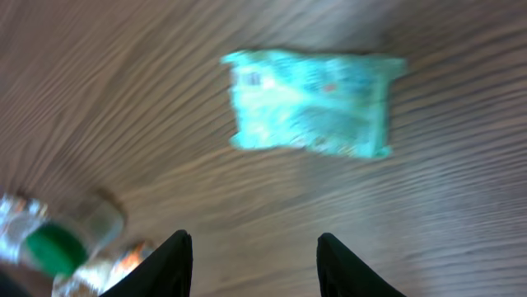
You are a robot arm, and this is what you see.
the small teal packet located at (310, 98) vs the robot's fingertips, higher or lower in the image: higher
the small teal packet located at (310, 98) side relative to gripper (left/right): right
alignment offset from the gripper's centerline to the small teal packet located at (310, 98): 3.3 centimeters to the right / 2.5 centimeters up
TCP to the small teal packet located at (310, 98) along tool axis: 11.0 centimeters
